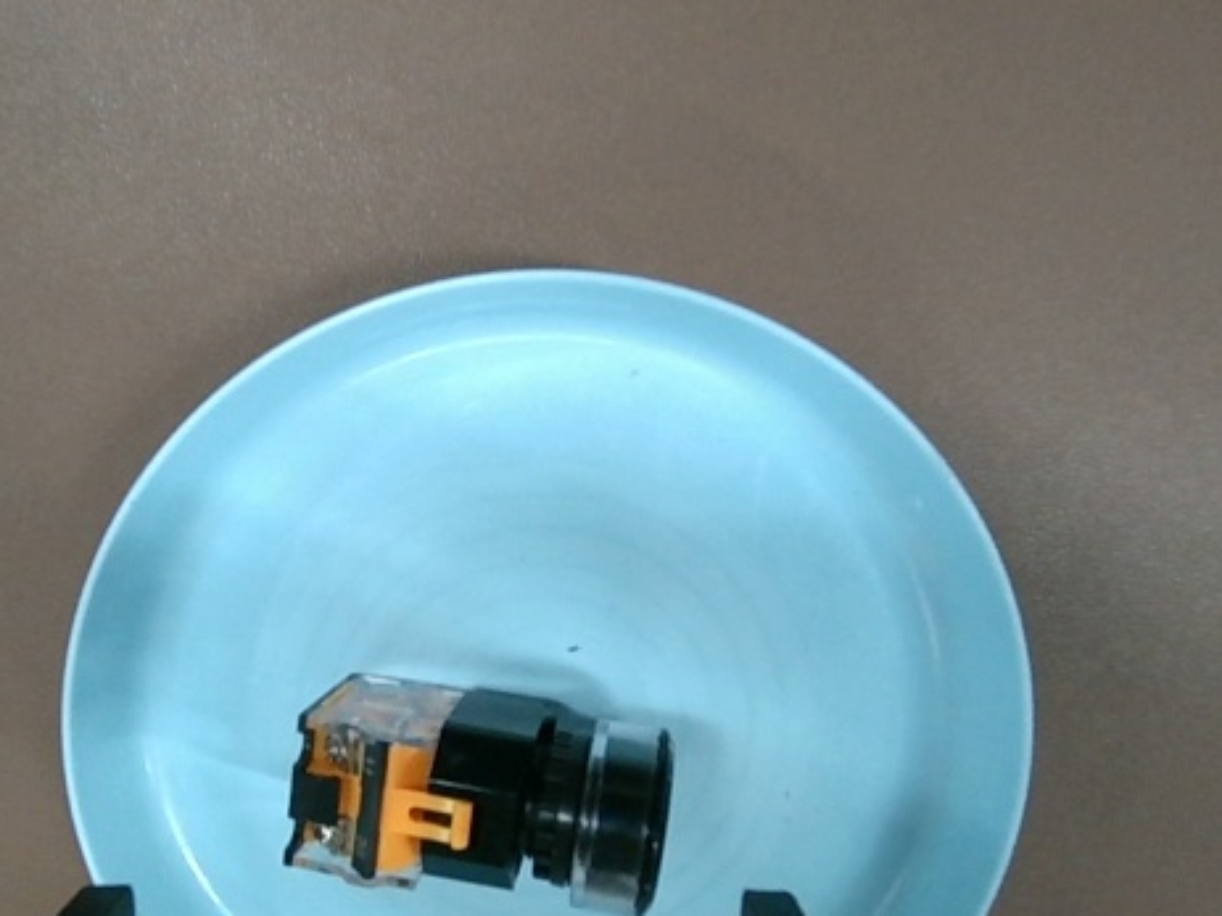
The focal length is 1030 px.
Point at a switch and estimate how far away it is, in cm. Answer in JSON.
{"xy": [481, 803], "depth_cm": 17.9}
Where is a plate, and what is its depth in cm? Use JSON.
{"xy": [547, 494], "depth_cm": 20.2}
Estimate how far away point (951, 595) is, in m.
0.195
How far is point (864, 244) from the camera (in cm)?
19.4
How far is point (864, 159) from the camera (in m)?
0.190
